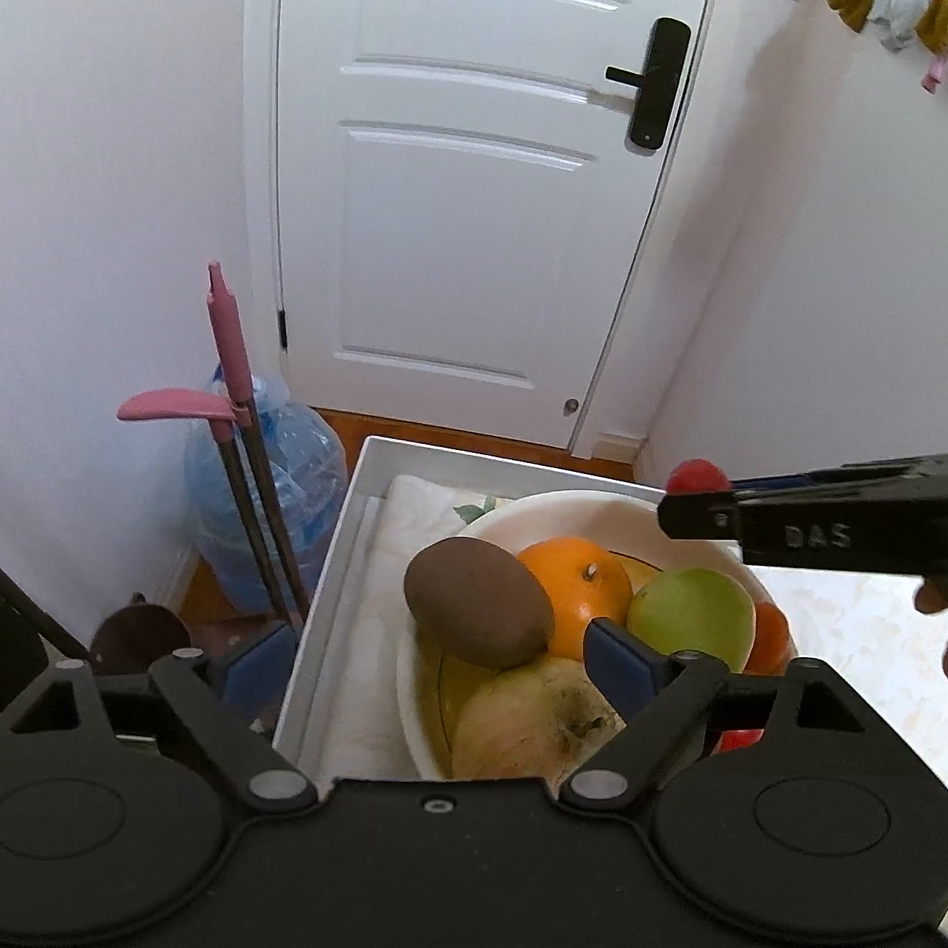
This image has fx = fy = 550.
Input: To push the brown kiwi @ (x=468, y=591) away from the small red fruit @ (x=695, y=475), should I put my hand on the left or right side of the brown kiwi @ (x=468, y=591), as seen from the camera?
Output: Right
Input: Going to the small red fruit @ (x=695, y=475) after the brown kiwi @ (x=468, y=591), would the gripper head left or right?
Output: Right
